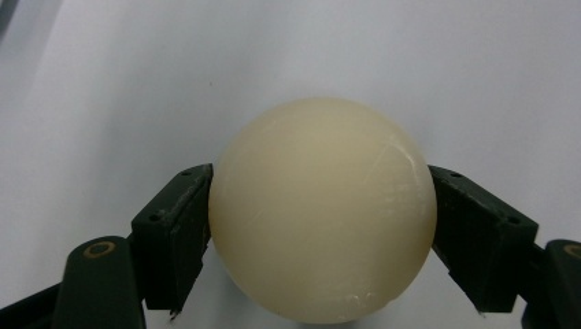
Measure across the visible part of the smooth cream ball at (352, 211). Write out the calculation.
Physical size ≈ 6.0 cm
Endpoints: (210, 211), (435, 211)
Size in the image = 435 − 210 = 225 px
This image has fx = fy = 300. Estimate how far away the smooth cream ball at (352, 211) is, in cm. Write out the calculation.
Distance = focal length × physical size ÷ size in the image = 300 × 6.0 ÷ 225 = 8.0 cm
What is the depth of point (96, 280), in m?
0.055
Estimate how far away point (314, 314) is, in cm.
7.8
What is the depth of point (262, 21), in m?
0.119
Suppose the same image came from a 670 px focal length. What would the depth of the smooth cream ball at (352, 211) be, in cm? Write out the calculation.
Distance = focal length × physical size ÷ size in the image = 670 × 6.0 ÷ 225 = 17.9 cm
